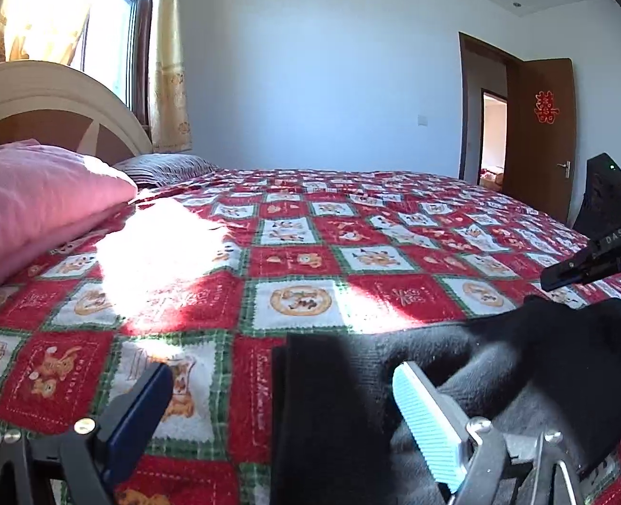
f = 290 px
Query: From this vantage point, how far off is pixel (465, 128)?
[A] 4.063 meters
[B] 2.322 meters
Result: B
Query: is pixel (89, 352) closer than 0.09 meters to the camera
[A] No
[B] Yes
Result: A
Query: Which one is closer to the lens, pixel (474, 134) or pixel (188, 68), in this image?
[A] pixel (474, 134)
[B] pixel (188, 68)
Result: B
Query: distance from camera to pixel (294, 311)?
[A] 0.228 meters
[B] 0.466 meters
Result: A
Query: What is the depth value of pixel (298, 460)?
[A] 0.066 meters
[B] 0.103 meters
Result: B
